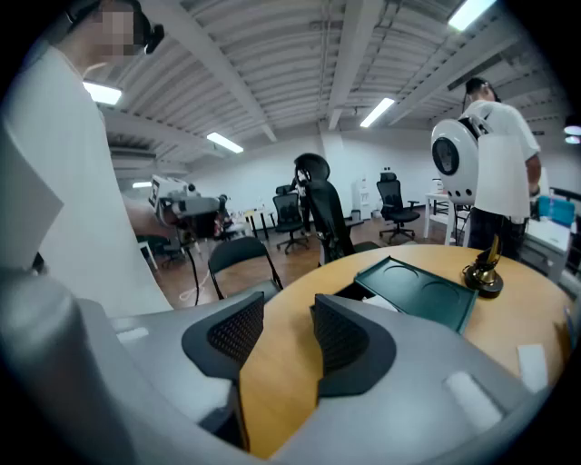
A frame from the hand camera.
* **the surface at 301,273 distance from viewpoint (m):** 1.57
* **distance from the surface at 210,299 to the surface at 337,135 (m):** 4.44
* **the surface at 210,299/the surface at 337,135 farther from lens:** surface at 337,135
